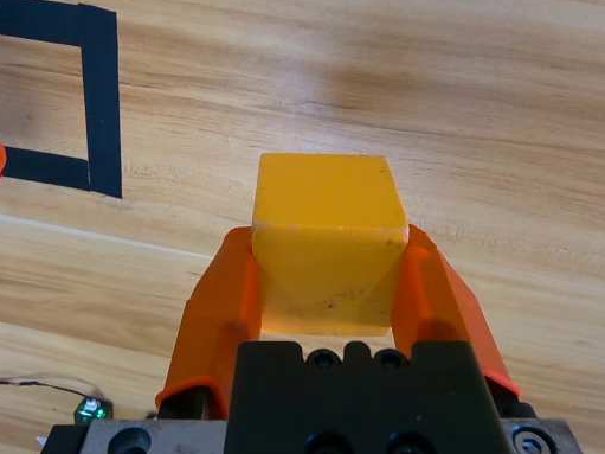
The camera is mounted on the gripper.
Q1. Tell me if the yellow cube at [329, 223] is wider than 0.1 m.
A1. no

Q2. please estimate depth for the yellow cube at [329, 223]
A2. I'd say 124 mm.

